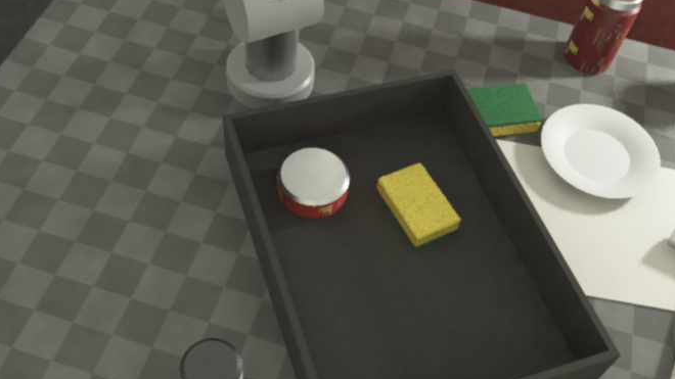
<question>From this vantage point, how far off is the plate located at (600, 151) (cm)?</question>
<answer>Looks like 99.4 centimetres.</answer>
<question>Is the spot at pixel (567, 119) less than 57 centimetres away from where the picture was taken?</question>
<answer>No</answer>
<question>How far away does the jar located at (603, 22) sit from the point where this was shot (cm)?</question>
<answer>Its depth is about 100.2 centimetres.</answer>
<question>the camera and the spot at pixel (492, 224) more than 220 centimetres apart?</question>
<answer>No</answer>
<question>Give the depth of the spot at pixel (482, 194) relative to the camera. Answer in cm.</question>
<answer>It's 94.1 centimetres away.</answer>
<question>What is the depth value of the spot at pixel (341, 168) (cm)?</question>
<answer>It's 90.3 centimetres away.</answer>
